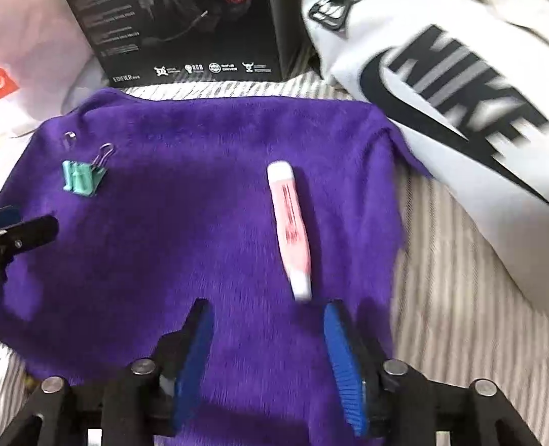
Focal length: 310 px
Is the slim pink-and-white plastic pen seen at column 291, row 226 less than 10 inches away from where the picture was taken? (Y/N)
Y
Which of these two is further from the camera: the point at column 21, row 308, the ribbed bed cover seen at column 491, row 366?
The point at column 21, row 308
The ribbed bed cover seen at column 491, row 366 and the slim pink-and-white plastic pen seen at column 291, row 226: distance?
5.7 inches
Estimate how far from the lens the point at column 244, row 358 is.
5.9 inches
